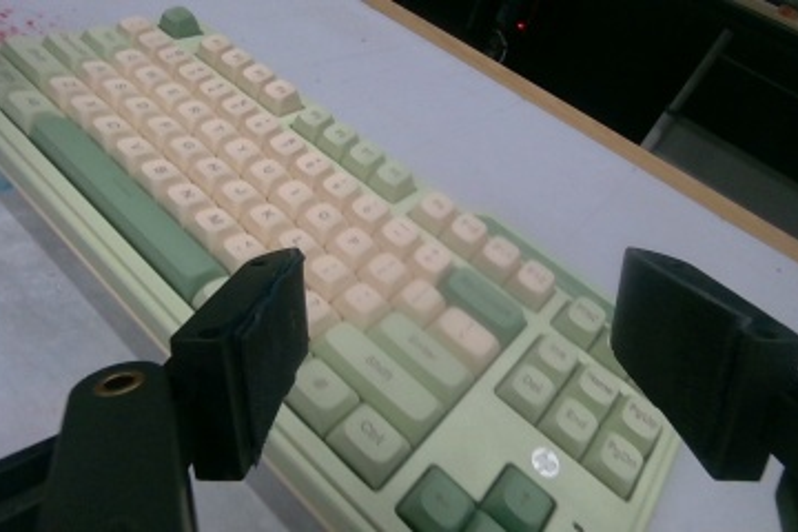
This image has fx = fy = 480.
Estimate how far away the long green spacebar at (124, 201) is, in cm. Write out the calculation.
Real size ≈ 1.6 cm
Edge pixels: (108, 218), (138, 189)
Size in pixels = sqrt((138 - 108)^2 + (218 - 189)^2) = 42 px
Distance from the camera = focal length * real size / size in pixels = 480 * 1.6 / 42 = 18.3 cm
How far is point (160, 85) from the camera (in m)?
0.252
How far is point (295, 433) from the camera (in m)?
0.153
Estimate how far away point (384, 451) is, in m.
0.149
